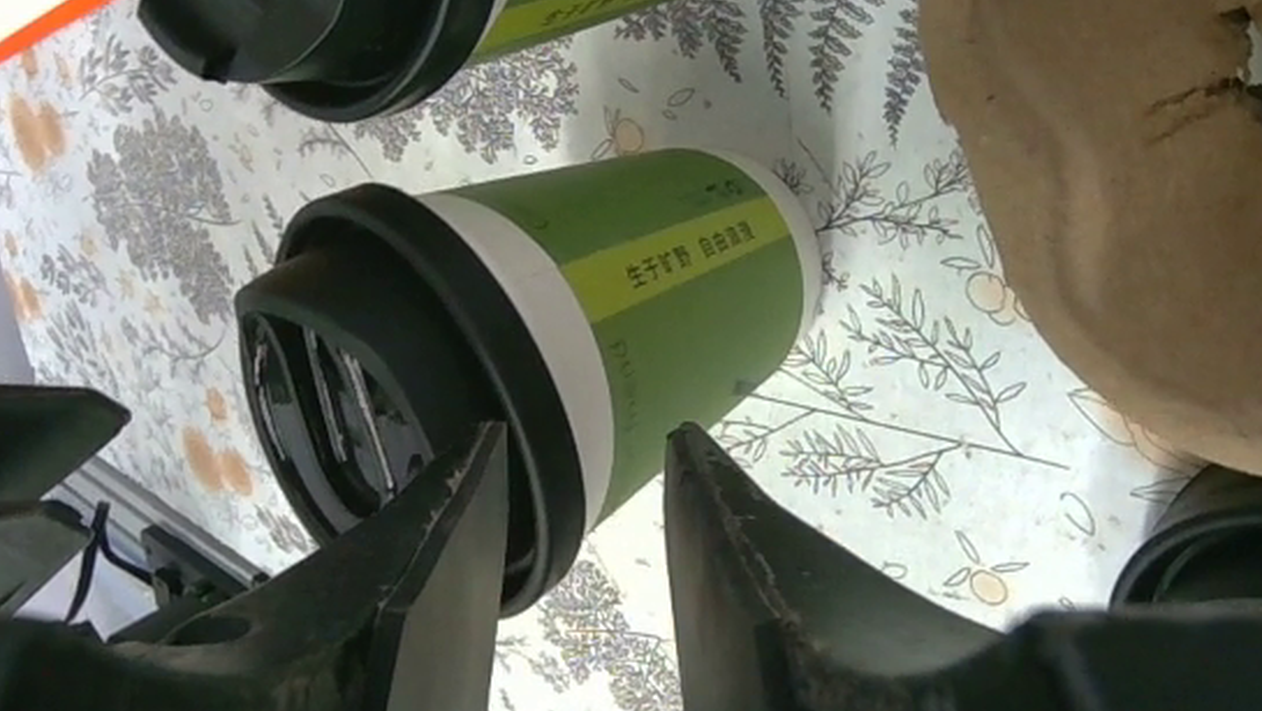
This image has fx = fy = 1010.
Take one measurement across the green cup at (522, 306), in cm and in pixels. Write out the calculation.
Actual size ~ 11.5 cm
Edge pixels: (304, 515), (686, 150)
Size in pixels = sqrt((686 - 304)**2 + (515 - 150)**2) = 528 px
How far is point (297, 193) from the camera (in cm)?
40.5
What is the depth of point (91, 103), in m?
0.510
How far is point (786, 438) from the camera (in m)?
0.275
